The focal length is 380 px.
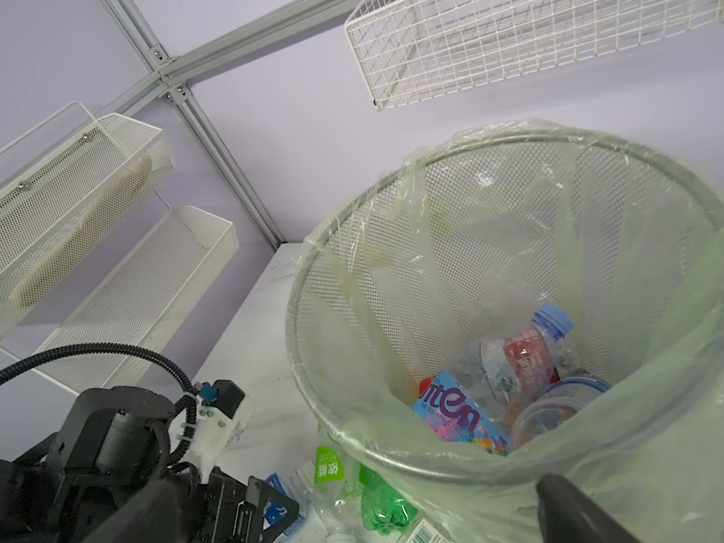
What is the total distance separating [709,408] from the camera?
155 mm

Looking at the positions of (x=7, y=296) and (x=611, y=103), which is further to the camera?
(x=611, y=103)

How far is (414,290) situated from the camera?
0.397m

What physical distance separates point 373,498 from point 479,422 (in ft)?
0.502

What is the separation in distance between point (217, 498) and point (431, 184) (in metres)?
0.330

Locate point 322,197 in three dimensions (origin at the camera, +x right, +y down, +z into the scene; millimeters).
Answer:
(-82, -142, 779)

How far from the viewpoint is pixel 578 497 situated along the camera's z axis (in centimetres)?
8.1

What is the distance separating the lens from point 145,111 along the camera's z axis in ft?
2.235

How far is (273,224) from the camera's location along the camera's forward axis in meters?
0.916

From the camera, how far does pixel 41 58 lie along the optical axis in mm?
556

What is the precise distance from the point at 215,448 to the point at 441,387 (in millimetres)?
234

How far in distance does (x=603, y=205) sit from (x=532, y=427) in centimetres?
16.6

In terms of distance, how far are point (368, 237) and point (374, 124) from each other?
1.067 ft

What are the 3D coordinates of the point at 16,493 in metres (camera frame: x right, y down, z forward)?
(-0.240, 0.144, 0.253)

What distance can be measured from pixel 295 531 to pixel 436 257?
35.4cm

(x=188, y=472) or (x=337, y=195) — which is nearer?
(x=188, y=472)

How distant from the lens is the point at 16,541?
232 millimetres

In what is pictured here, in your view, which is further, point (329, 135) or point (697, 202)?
point (329, 135)

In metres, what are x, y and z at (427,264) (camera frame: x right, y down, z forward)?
(0.066, -0.007, 0.387)

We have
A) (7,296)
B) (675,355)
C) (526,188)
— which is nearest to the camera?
(675,355)

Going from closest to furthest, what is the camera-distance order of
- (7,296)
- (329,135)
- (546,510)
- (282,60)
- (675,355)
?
(546,510), (675,355), (7,296), (282,60), (329,135)

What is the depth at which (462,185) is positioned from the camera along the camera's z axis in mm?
348

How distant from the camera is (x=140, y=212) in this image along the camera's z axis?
2.154 feet
